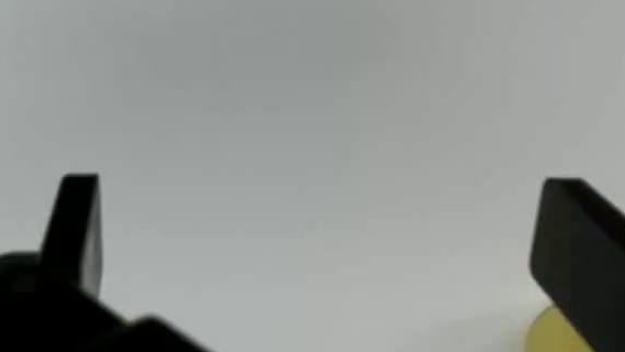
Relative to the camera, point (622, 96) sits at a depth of 0.543 meters.
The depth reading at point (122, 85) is 0.535 meters.
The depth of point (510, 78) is 0.537 meters.
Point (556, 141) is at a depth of 0.556 meters.
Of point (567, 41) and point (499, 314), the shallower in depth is point (567, 41).
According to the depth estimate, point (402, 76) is 0.536 meters from the camera.
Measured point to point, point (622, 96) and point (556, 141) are 0.047 meters apart.
